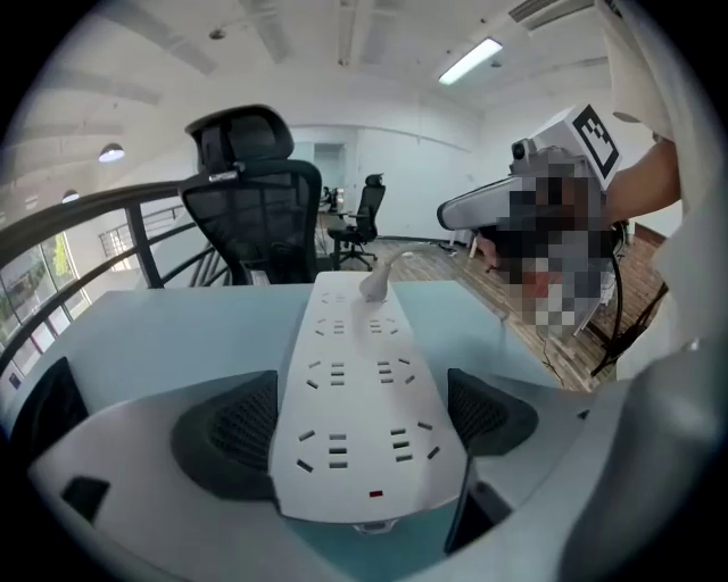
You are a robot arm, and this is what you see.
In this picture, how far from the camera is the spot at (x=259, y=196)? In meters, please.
~0.426 meters.

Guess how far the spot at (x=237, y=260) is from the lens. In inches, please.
~25.0 inches.

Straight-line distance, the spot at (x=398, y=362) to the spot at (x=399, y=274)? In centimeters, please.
~209.2 centimeters.

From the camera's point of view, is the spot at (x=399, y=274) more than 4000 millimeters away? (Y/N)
N.

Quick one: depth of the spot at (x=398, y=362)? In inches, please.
~4.2 inches.

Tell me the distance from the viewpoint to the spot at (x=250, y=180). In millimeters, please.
~380 millimeters.

